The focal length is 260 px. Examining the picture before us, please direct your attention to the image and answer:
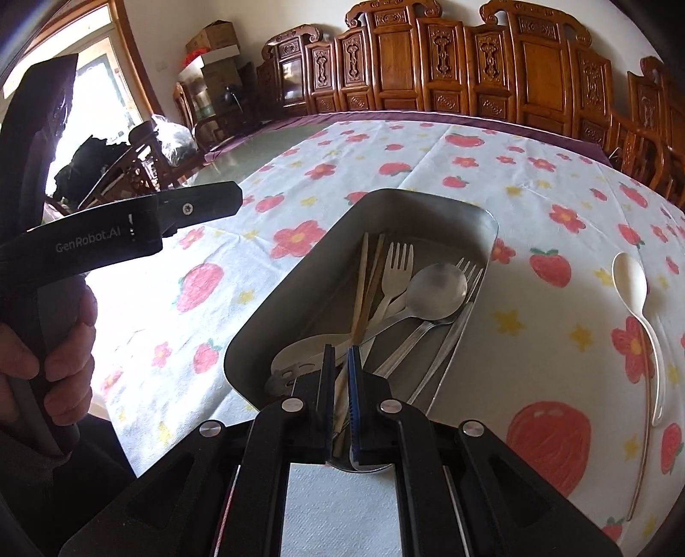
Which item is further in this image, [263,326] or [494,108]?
[494,108]

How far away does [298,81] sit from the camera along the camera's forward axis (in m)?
1.254

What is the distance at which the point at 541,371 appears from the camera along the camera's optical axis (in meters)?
0.143

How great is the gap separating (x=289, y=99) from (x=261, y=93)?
11.61 inches

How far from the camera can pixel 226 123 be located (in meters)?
1.374

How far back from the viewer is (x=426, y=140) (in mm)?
436

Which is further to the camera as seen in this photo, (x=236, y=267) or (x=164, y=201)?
(x=236, y=267)

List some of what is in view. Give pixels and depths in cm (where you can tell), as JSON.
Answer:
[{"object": "white spoon", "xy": [634, 291]}, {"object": "steel spoon", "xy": [437, 285], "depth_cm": 18.5}, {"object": "metal tray", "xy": [296, 274], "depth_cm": 18.6}, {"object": "wooden chopstick", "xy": [341, 399]}, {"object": "thin pale stick", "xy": [644, 451]}]

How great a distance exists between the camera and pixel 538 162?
32.5 cm

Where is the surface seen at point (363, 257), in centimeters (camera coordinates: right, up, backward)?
(2.0, 2.8, -23.2)

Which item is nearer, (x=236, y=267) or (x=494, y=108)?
(x=236, y=267)

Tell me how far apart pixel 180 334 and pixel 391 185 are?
1.062 feet

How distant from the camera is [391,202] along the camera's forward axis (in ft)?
0.770

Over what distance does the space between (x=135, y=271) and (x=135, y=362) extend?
0.227 metres

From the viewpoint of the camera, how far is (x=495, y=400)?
142 millimetres

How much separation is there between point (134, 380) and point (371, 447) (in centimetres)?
29.0

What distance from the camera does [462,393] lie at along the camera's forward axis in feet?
0.502

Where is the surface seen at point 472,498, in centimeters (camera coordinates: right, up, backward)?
(3.4, -5.4, -4.5)
